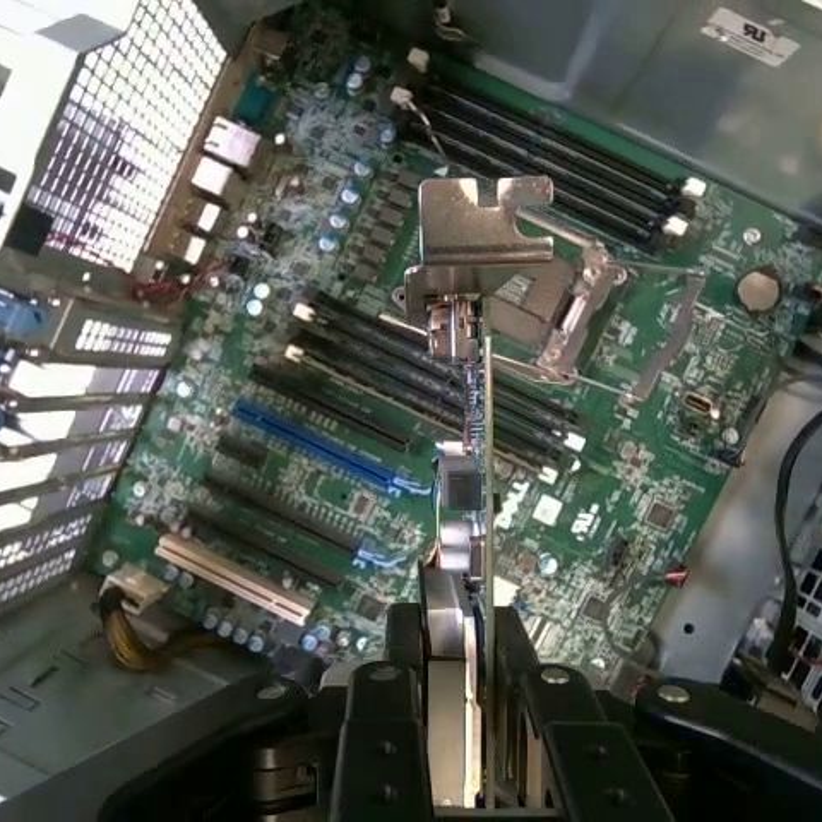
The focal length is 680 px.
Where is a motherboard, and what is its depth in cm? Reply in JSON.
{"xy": [273, 495], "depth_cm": 35.4}
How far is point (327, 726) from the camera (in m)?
0.10
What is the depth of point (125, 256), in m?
0.30
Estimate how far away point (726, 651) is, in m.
0.36
